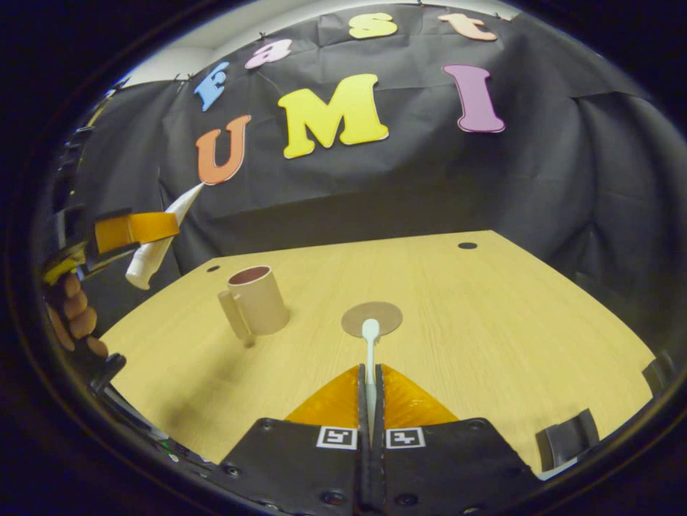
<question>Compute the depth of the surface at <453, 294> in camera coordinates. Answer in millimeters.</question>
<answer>332 millimeters</answer>
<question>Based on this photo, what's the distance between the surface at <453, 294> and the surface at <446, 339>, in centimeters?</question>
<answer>11.8 centimeters</answer>
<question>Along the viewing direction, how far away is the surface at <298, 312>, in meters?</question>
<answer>0.368 meters</answer>
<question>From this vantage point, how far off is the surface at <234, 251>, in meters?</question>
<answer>0.854 meters</answer>
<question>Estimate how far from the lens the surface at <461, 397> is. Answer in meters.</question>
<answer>0.152 meters</answer>
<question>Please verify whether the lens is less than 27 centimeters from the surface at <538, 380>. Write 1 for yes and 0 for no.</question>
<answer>1</answer>
